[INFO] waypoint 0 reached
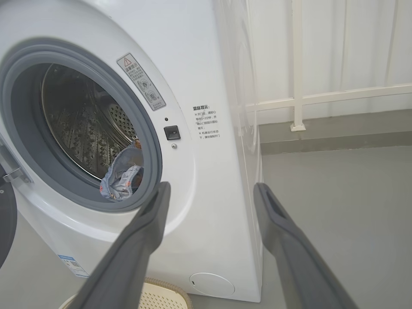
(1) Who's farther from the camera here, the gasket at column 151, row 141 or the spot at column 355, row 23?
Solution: spot at column 355, row 23
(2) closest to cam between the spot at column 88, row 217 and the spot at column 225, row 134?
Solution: spot at column 225, row 134
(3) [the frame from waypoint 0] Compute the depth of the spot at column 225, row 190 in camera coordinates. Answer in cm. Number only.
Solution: 33.1
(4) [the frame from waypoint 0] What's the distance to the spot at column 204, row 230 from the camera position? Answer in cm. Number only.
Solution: 38.8
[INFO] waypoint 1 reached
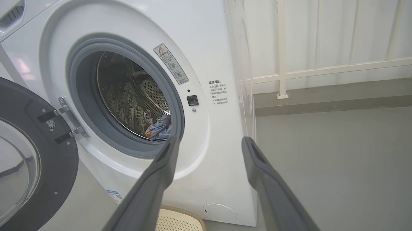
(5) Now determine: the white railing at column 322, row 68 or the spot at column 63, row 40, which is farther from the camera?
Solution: white railing at column 322, row 68
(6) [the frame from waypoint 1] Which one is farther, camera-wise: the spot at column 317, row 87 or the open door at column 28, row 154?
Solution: spot at column 317, row 87
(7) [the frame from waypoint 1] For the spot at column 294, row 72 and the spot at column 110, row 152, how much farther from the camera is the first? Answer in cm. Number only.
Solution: 54.5
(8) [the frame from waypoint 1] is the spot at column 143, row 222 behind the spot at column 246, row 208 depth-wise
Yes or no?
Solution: No
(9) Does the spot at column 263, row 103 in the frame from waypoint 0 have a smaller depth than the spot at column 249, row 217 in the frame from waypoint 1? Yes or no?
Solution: No
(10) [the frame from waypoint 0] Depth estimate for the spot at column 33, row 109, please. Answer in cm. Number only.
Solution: 43.9
